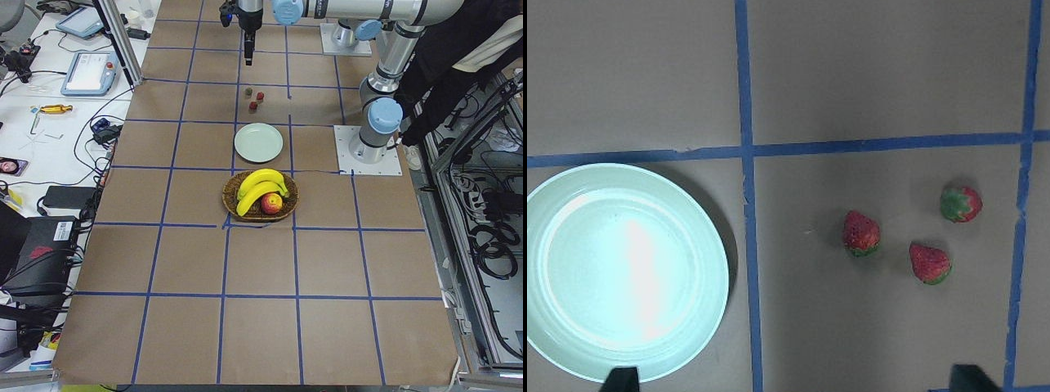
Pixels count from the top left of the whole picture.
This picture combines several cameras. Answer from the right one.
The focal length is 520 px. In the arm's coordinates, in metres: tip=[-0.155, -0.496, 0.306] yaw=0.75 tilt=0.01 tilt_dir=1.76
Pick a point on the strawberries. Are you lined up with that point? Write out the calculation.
Strawberries: pixel (930, 262)
Spot straight below the gripper: (774, 232)
Error right in the image ≈ 0.130 m
Error up in the image ≈ -0.024 m
Image right, in the arm's axes = (cos(yaw), sin(yaw)) = (cos(0.75), sin(0.75)) = (0.732, 0.682)
Image up, in the arm's axes = (-sin(yaw), cos(yaw)) = (-0.682, 0.732)
Move = error right × image right + error up × image up = 0.130 × (0.732, 0.682) + (-0.024) × (-0.682, 0.732) = (0.112, 0.071) m
Target = tip + move = (-0.155, -0.496) + (0.112, 0.071) = (-0.043, -0.425) m
Distance to move = √(0.112² + 0.071²) = 0.133 m
Lined up (within 0.02 m)? 0.133 ≥ 0.02, so no
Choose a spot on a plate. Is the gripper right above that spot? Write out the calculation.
Plate: pixel (615, 269)
Spot straight below the gripper: (774, 232)
Error right in the image ≈ -0.143 m
Error up in the image ≈ -0.029 m
Image right, in the arm's axes = (cos(yaw), sin(yaw)) = (cos(0.75), sin(0.75)) = (0.732, 0.682)
Image up, in the arm's axes = (-sin(yaw), cos(yaw)) = (-0.682, 0.732)
Move = error right × image right + error up × image up = -0.143 × (0.732, 0.682) + (-0.029) × (-0.682, 0.732) = (-0.085, -0.119) m
Target = tip + move = (-0.155, -0.496) + (-0.085, -0.119) = (-0.240, -0.615) m
Distance to move = √((-0.085)² + (-0.119)²) = 0.146 m
Lined up (within 0.02 m)? 0.146 ≥ 0.02, so no
